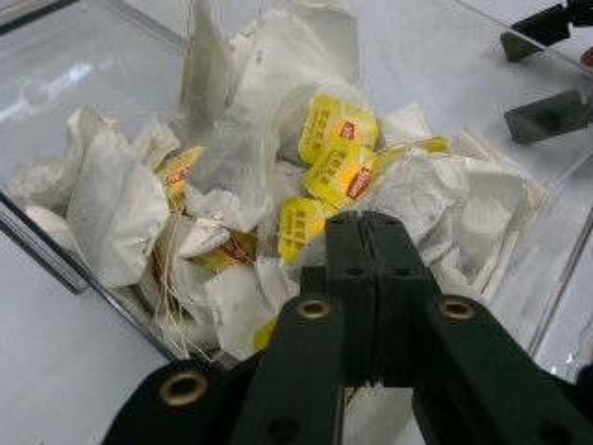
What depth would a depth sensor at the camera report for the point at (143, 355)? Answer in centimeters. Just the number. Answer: 16.8
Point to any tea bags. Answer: (234, 175)
